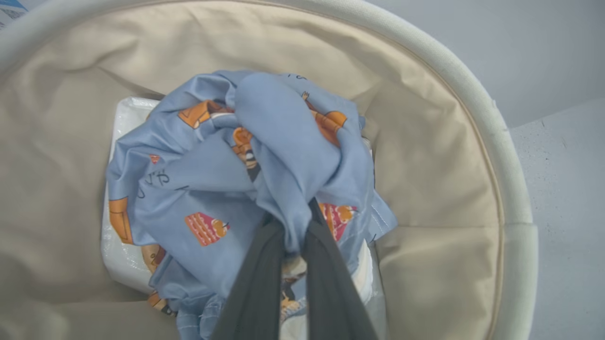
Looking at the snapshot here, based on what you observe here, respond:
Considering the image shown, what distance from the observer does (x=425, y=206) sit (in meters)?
0.167

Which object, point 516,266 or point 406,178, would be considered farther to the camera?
point 406,178

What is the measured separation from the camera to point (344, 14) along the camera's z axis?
0.460ft

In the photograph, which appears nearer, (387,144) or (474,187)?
(474,187)

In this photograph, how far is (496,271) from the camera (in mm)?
121

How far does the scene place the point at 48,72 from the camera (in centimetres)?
14.2

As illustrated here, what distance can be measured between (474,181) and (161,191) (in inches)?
7.03

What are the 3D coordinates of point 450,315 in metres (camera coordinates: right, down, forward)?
(0.088, 0.090, 0.134)

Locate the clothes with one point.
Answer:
(198, 189)

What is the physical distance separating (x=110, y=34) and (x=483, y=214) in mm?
261

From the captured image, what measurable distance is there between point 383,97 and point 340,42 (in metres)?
0.052

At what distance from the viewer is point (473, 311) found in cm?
12.3

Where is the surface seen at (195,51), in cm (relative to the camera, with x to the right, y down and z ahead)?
(-8.0, -8.5, 17.0)

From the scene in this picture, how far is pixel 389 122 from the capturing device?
0.185 metres

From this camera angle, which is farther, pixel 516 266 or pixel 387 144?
pixel 387 144

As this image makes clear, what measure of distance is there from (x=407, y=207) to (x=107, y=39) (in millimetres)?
245

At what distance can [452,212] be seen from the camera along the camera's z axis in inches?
5.92

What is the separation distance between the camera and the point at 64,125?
6.58 inches
